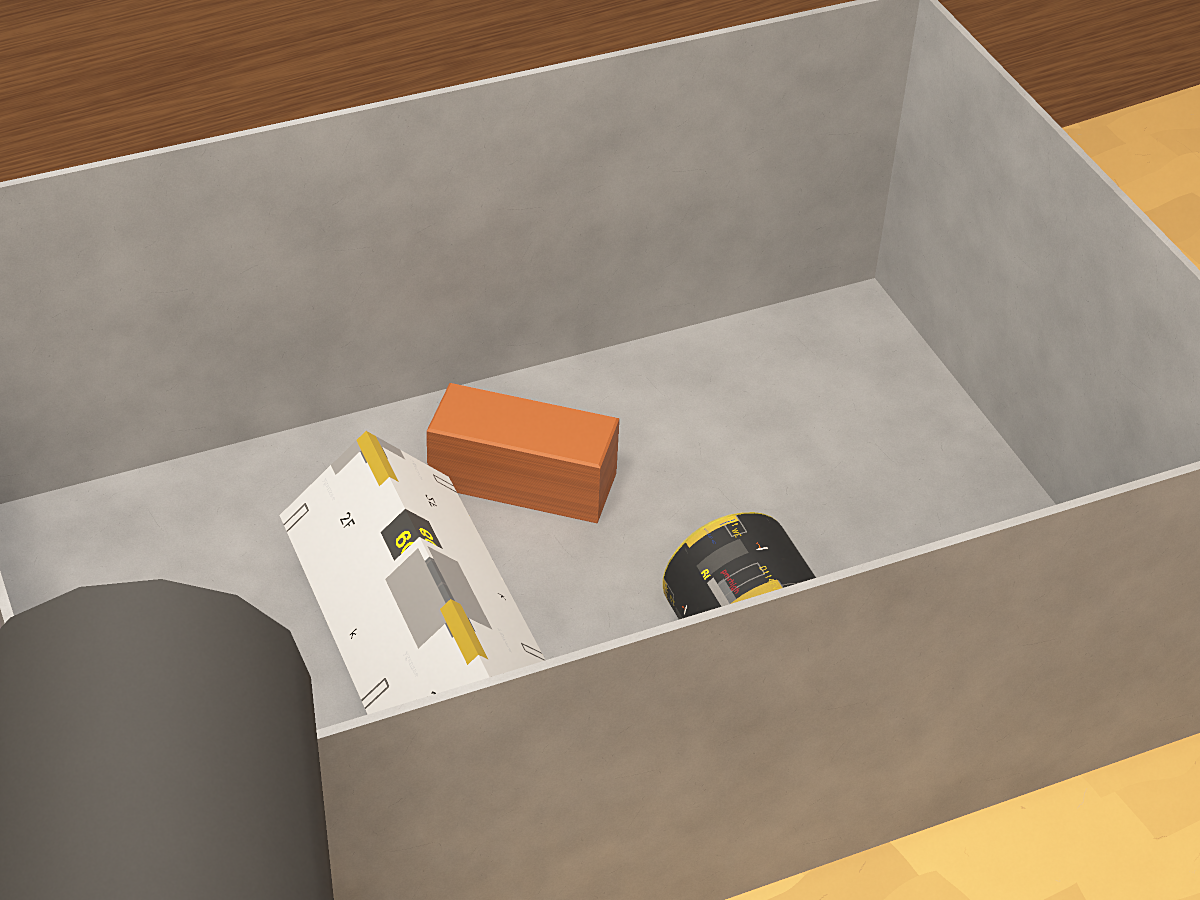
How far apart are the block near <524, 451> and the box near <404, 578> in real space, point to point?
It's about 15.1 centimeters.
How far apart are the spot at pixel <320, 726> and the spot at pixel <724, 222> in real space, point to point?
It's about 40.9 centimeters.
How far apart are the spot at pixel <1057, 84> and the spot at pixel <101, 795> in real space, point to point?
It's about 223.4 centimeters.
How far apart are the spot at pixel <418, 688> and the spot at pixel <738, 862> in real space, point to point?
It's about 17.7 centimeters.
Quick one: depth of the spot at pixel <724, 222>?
About 130.5 centimeters.
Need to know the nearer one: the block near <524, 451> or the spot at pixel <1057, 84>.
That would be the block near <524, 451>.
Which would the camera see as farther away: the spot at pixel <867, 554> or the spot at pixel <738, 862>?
The spot at pixel <867, 554> is the farther one.
